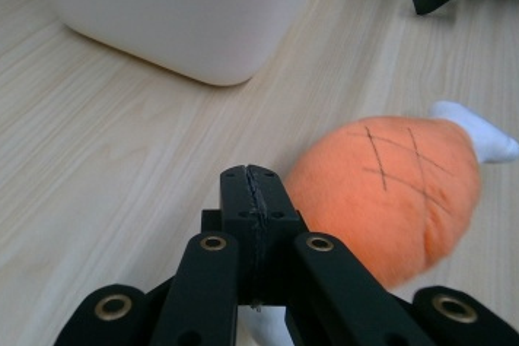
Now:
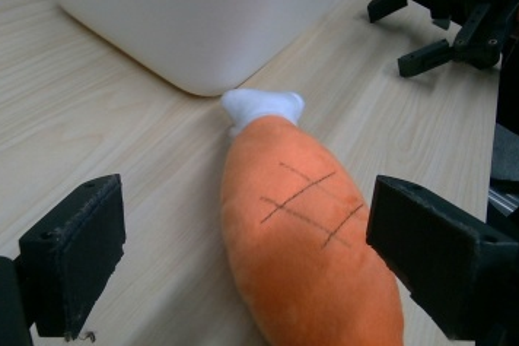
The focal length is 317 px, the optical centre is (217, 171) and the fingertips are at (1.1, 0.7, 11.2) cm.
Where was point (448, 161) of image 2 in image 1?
[486, 94]
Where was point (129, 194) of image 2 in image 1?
[188, 198]
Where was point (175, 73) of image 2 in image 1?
[199, 69]
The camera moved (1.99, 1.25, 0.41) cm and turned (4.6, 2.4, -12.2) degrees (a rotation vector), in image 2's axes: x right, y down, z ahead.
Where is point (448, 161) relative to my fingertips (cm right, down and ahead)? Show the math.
Same point in image 1: (486, 94)
Lens distortion: small
Corrected for the turn = (486, 94) rotated by (-4.6, -2.4, 12.2) degrees = (469, 177)
Parallax in x = 469 - 448 = 21 px
Pixels from centre = 469 - 217 = 252 px
Depth = (focal length * move right - pixels from centre * move ahead) / parallax = (317 * 1.99 - 252 * 0.41) / 21 = (630.83 - 103.32) / 21 = 527.51 / 21 = 25.1 cm
Right of the camera ≈ 18.5 cm
Down from the camera ≈ -0.8 cm
From the fingertips = (right, down, depth) - fingertips = (18.5, -0.8, 25.1) - (1.1, 0.7, 11.2) = (17.4, -1.5, 13.9) cm
Would the fingertips close on that exact spot? no
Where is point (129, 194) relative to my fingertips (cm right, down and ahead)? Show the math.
Same point in image 1: (188, 198)
Lens distortion: small
Corrected for the turn = (188, 198) rotated by (-4.6, -2.4, 12.2) degrees = (166, 216)
Parallax in x = 166 - 129 = 37 px
Pixels from centre = 166 - 217 = -51 px
Depth = (focal length * move right - pixels from centre * move ahead) / parallax = (317 * 1.99 - (-51) * 0.41) / 37 = (630.83 - (-20.91)) / 37 = 651.74 / 37 = 17.6 cm
Right of the camera = (x - centre x) * depth / focal length = (129 - 217) * 17.6 / 317 = -4.9 cm
Down from the camera = (y - centre y) * depth / focal length = (194 - 171) * 17.6 / 317 = 1.3 cm
From the fingertips = (right, down, depth) - fingertips = (-4.9, 1.3, 17.6) - (1.1, 0.7, 11.2) = (-6.0, 0.6, 6.4) cm
Would the fingertips close on that exact spot? no
